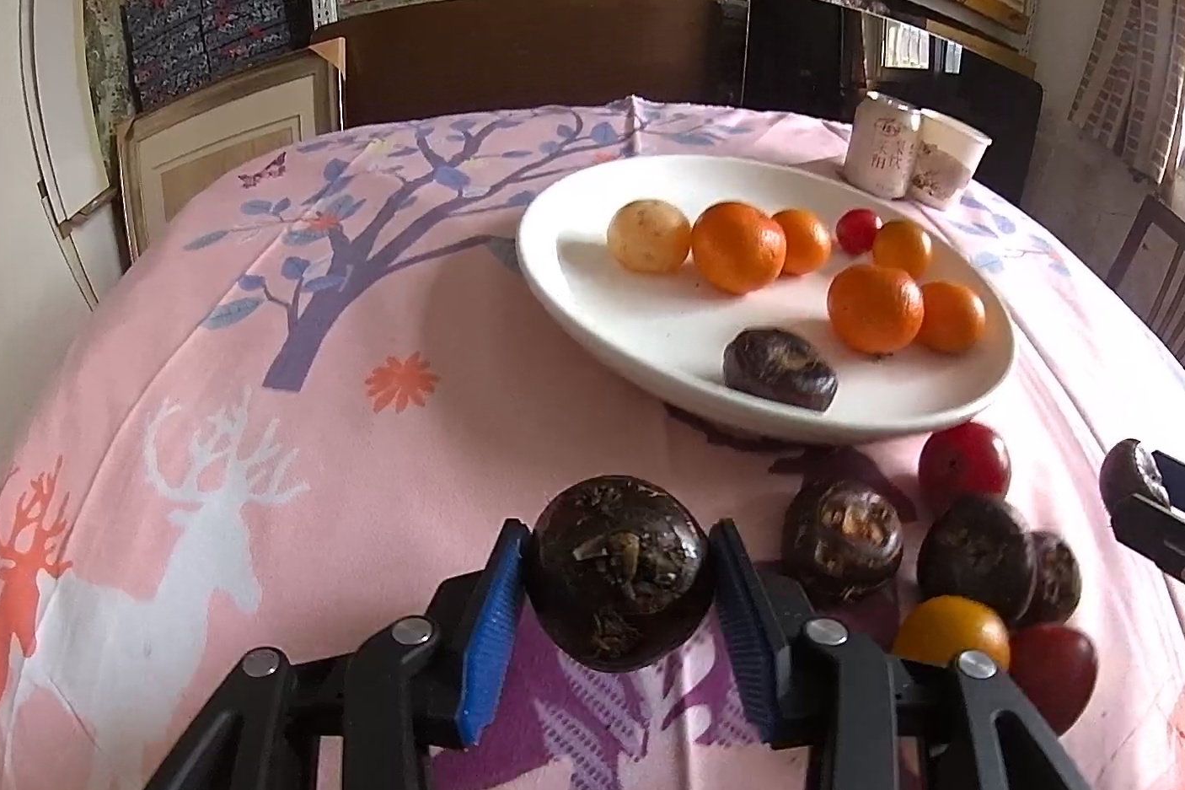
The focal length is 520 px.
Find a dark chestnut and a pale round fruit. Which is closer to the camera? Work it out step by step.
Dark chestnut: pixel (623, 572), depth ≈ 9.7 cm
Pale round fruit: pixel (648, 237), depth ≈ 23.8 cm
Compare the depths: 9.7 < 23.8
Answer: dark chestnut
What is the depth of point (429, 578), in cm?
14.6
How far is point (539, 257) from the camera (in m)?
0.218
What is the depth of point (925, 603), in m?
0.124
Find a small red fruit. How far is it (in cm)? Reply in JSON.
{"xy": [859, 231], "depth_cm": 27.9}
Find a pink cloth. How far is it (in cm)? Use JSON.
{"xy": [204, 374], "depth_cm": 19.7}
